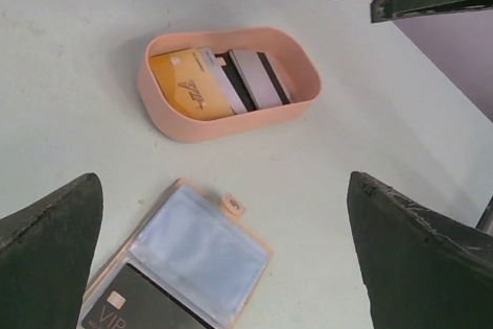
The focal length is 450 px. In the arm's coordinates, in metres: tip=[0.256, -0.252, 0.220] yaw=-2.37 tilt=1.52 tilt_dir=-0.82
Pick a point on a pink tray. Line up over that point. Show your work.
Pink tray: at (188, 130)
Where the gripper would land: (106, 321)
Error right in the picture ≈ 0.042 m
Error up in the picture ≈ 0.157 m
Picture right, in the arm's axes = (cos(yaw), sin(yaw)) = (cos(-2.37), sin(-2.37)) = (-0.717, -0.697)
Picture up, in the arm's axes = (-sin(yaw), cos(yaw)) = (0.697, -0.717)
Move = error right × picture right + error up × picture up = 0.042 × (-0.717, -0.697) + 0.157 × (0.697, -0.717) = (0.079, -0.142) m
Goal = tip + move = (0.256, -0.252) + (0.079, -0.142) = (0.335, -0.394) m
Distance to move = √(0.079² + (-0.142)²) = 0.162 m
Lined up already (within 0.02 m)? 0.162 ≥ 0.02, so no
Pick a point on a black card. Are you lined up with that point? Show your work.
Black card: at (142, 323)
Where the gripper would land: (106, 321)
Error right in the picture ≈ 0.025 m
Error up in the picture ≈ 0.001 m
Picture right, in the arm's axes = (cos(yaw), sin(yaw)) = (cos(-2.37), sin(-2.37)) = (-0.717, -0.697)
Picture up, in the arm's axes = (-sin(yaw), cos(yaw)) = (0.697, -0.717)
Move = error right × picture right + error up × picture up = 0.025 × (-0.717, -0.697) + 0.001 × (0.697, -0.717) = (-0.017, -0.018) m
Goal = tip + move = (0.256, -0.252) + (-0.017, -0.018) = (0.239, -0.270) m
Distance to move = √((-0.017)² + (-0.018)²) = 0.025 m
Lined up (within 0.02 m)? 0.025 ≥ 0.02, so no
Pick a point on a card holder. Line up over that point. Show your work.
Card holder: at (169, 294)
Where the gripper would land: (106, 321)
Error right in the picture ≈ 0.043 m
Error up in the picture ≈ 0.023 m
Picture right, in the arm's axes = (cos(yaw), sin(yaw)) = (cos(-2.37), sin(-2.37)) = (-0.717, -0.697)
Picture up, in the arm's axes = (-sin(yaw), cos(yaw)) = (0.697, -0.717)
Move = error right × picture right + error up × picture up = 0.043 × (-0.717, -0.697) + 0.023 × (0.697, -0.717) = (-0.015, -0.046) m
Goal = tip + move = (0.256, -0.252) + (-0.015, -0.046) = (0.241, -0.298) m
Distance to move = √((-0.015)² + (-0.046)²) = 0.048 m
Lined up already (within 0.02 m)? 0.048 ≥ 0.02, so no
